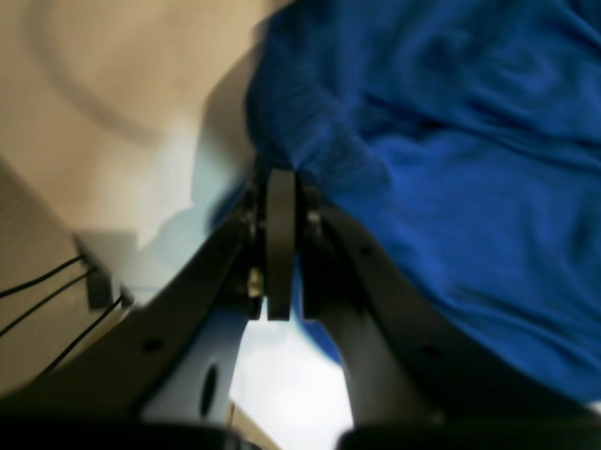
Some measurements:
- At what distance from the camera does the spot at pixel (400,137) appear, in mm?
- I'd say 219 mm.
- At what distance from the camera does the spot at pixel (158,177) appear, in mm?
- I'd say 217 mm.
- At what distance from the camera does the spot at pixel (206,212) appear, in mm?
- I'd say 224 mm.
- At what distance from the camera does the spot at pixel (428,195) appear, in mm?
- I'd say 226 mm.
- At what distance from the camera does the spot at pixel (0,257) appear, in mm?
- I'd say 879 mm.
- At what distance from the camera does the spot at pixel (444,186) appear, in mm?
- I'd say 227 mm.
